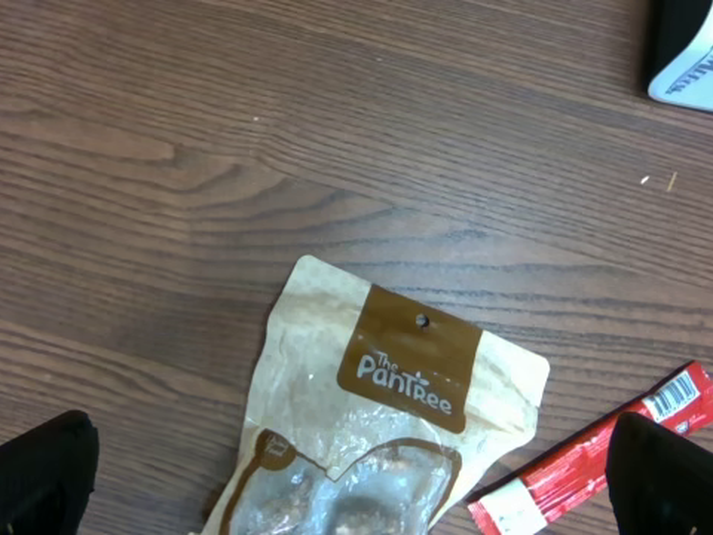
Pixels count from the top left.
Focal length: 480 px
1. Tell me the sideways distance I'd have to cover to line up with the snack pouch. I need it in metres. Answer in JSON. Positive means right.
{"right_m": 0.025}
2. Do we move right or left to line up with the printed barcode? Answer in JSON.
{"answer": "right"}
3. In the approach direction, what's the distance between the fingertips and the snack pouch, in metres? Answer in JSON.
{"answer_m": 0.120}
